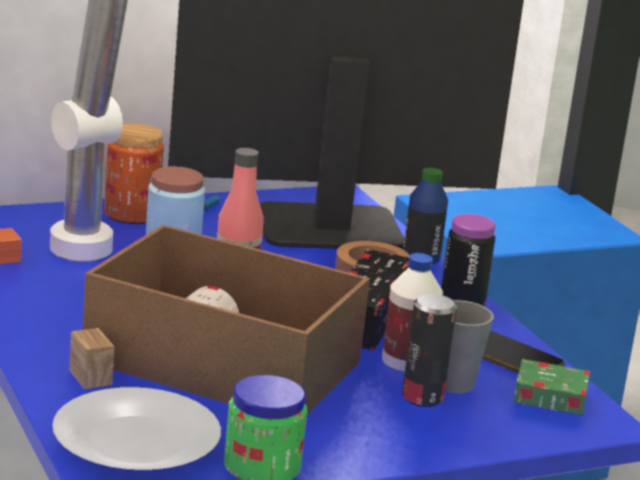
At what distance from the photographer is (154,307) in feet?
6.446

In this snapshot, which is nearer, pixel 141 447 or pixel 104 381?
pixel 141 447

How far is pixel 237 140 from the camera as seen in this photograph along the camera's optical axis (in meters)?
2.455

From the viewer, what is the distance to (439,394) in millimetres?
2006

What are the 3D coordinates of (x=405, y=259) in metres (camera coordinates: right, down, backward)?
(0.121, 0.028, -2.282)

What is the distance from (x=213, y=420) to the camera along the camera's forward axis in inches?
74.17

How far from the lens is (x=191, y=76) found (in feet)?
7.890

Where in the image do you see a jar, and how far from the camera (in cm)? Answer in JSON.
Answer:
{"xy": [265, 429], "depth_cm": 176.4}

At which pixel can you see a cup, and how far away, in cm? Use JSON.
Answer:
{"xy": [467, 345], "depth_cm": 202.0}

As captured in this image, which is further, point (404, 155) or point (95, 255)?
point (404, 155)

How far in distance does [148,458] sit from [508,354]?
0.565 metres

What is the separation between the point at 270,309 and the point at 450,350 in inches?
10.50

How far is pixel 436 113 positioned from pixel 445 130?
0.032m

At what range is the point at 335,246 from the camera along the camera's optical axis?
245.8 centimetres

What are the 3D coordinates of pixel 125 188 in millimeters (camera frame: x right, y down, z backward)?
(-294, -78, -2444)

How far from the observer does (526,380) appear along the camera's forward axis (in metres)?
2.042

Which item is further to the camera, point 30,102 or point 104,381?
point 30,102

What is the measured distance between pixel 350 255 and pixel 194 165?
0.278 metres

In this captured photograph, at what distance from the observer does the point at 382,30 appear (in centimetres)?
242.2
